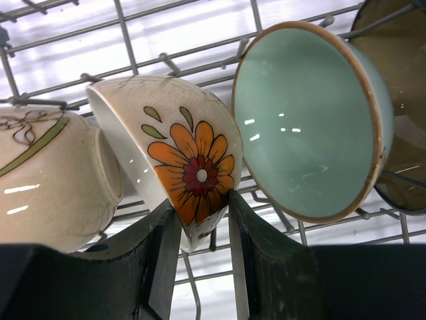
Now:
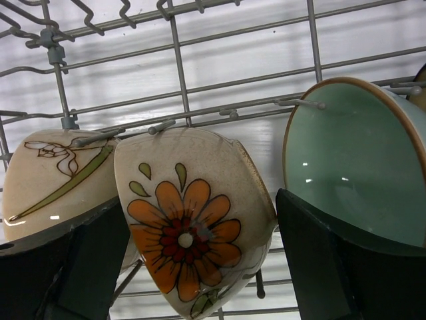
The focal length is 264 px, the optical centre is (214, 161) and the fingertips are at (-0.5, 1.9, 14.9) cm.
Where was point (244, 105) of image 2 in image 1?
[191, 72]
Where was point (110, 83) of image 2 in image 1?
[60, 64]
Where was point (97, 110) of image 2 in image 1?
[48, 92]
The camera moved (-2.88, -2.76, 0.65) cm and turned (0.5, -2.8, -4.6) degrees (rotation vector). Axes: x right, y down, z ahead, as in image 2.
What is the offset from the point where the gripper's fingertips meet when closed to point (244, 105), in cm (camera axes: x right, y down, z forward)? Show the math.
Same point in image 1: (191, 72)
Lens distortion: small
Corrected for the turn = (191, 72) rotated by (-0.5, 2.8, 4.6) degrees = (211, 74)
Disparity in x = 211 - 244 = -33 px
Pixels from centre = 211 - 214 = -3 px
Depth = (focal length * move right - pixels from centre * move ahead) / disparity = (264 * (-2.88) - (-3) * 0.65) / (-33) = (-760.32 - (-1.95)) / (-33) = -758.37 / (-33) = 23.0 cm
Right of the camera = (x - centre x) * depth / focal length = (244 - 214) * 23.0 / 264 = 2.6 cm
Down from the camera = (y - centre y) * depth / focal length = (105 - 161) * 23.0 / 264 = -4.9 cm
Offset = (right, down, depth) - fingertips = (2.6, -4.9, 23.0) - (-0.5, 1.9, 14.9) = (3.1, -6.8, 8.1) cm
Would closing now pinch that exact spot? no
